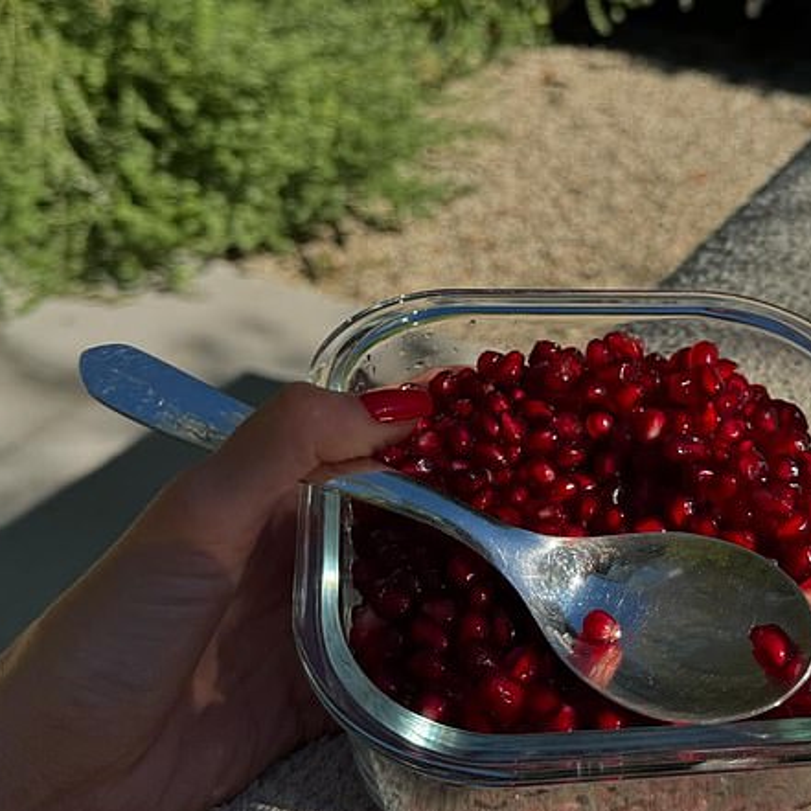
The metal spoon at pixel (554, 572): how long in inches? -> It's 6.9 inches long.
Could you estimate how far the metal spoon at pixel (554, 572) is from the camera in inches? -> I'd estimate 17.5 inches.
